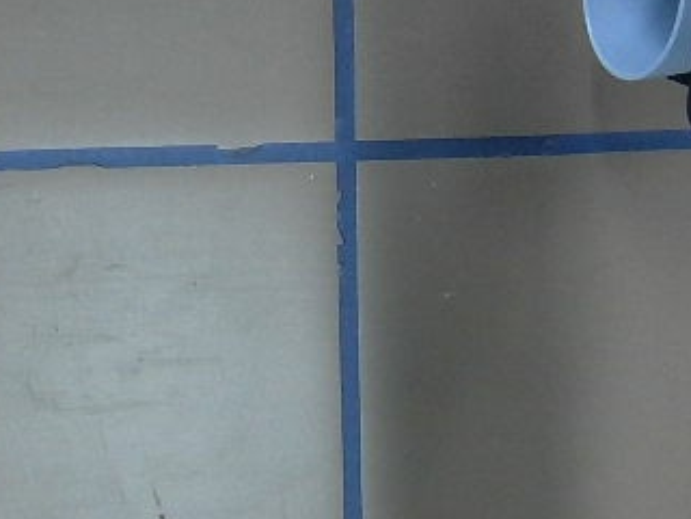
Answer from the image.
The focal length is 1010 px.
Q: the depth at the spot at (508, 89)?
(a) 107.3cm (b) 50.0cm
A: b
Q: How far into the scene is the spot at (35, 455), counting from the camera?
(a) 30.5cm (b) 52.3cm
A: b
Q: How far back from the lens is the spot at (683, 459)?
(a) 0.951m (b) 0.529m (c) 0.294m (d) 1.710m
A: b
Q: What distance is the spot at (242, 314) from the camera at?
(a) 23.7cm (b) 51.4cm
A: b
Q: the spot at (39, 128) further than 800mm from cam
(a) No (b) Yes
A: a
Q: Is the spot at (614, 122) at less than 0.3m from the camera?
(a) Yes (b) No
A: b
